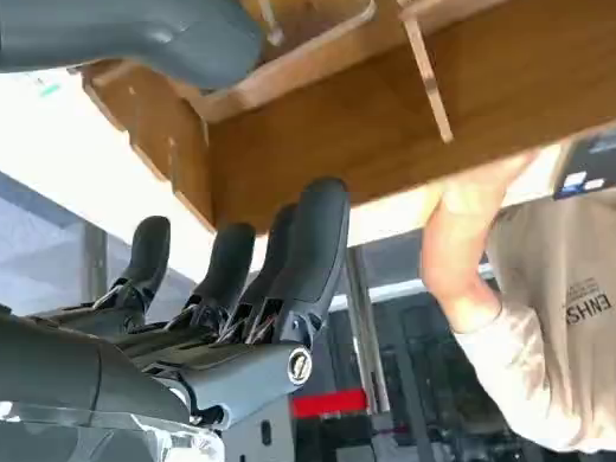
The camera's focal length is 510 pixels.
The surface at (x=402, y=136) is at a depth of 19.2cm.
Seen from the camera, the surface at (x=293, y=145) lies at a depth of 21.1cm.
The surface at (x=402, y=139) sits 19.2cm from the camera.
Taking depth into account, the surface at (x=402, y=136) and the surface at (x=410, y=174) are 1.7cm apart.
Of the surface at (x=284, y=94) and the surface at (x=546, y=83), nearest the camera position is the surface at (x=546, y=83).
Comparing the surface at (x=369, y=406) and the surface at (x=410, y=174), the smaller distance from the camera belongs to the surface at (x=410, y=174).
